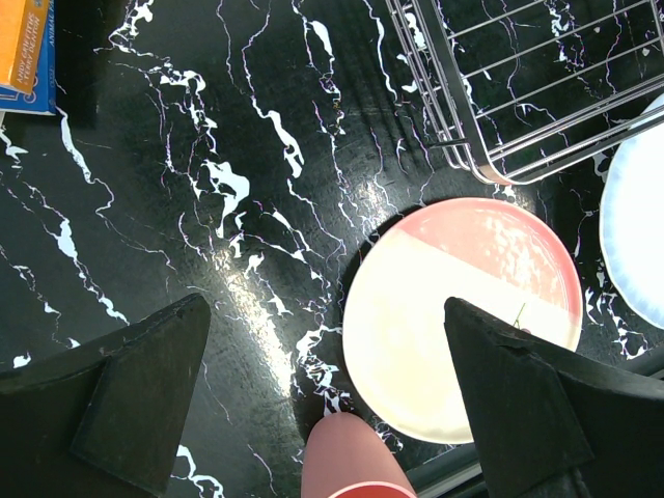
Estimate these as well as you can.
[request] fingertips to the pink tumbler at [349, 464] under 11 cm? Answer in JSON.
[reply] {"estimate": false}
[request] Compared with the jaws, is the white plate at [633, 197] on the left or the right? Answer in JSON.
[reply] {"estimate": "right"}
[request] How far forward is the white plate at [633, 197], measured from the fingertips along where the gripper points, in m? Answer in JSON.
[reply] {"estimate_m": 0.158}
